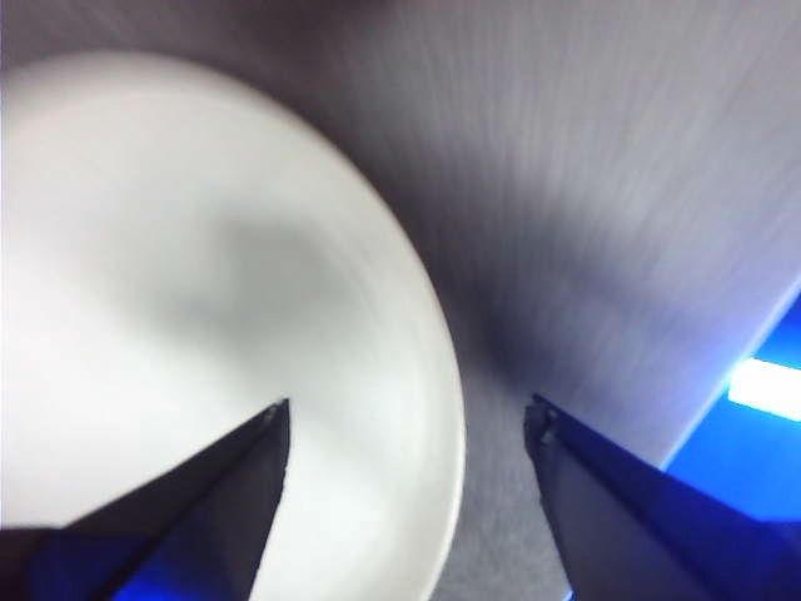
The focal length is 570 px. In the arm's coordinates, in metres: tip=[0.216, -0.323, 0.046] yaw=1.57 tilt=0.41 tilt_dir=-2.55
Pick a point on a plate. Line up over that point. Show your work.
Plate: pixel (189, 287)
Where the gripper would land: (432, 395)
Error right in the image: about -0.071 m
Error up in the image: about 0.031 m
Image right, in the arm's axes = (cos(yaw), sin(yaw)) = (cos(1.57), sin(1.57)) = (0.001, 1.000)
Image up, in the arm's axes = (-sin(yaw), cos(yaw)) = (-1.000, 0.001)
Move = error right * image right + error up * image up = -0.071 * (0.001, 1.000) + 0.031 * (-1.000, 0.001) = (-0.031, -0.071) m
New position = tip + move = (0.216, -0.323) + (-0.031, -0.071) = (0.185, -0.394) m
Length of the move = sqrt((-0.031)^2 + (-0.071)^2) = 0.077 m
Already lined up (within 0.02 m)? 0.077 >= 0.02, so no
